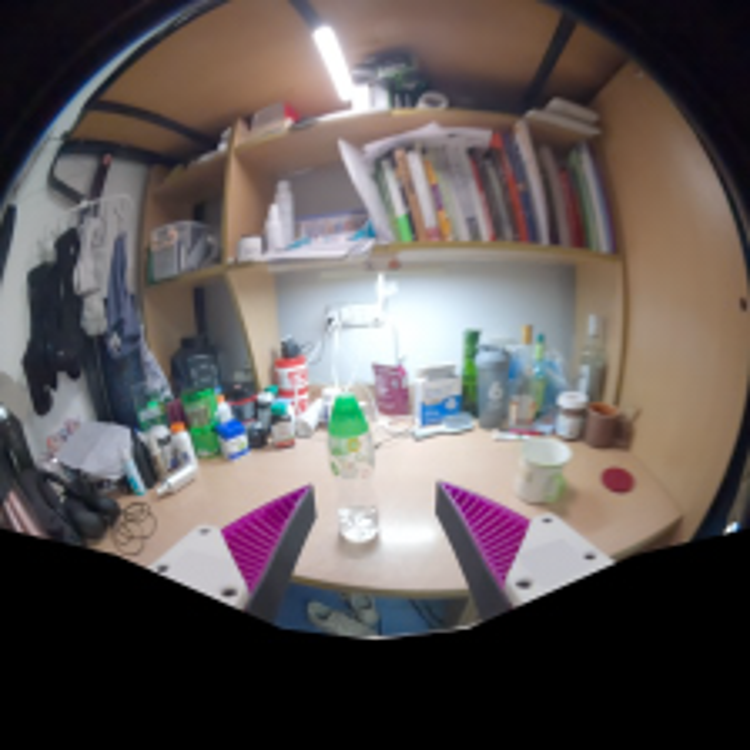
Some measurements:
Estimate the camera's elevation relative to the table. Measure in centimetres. 34.6 cm
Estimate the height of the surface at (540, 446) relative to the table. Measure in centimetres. 7.8 cm
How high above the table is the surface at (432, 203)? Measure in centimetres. 55.6 cm
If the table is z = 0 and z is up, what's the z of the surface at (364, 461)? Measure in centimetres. 14.7 cm
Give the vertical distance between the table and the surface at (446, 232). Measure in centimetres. 48.8 cm
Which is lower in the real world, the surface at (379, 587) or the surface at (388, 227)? the surface at (379, 587)
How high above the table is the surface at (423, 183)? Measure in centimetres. 60.6 cm
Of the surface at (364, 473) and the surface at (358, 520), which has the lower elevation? the surface at (358, 520)
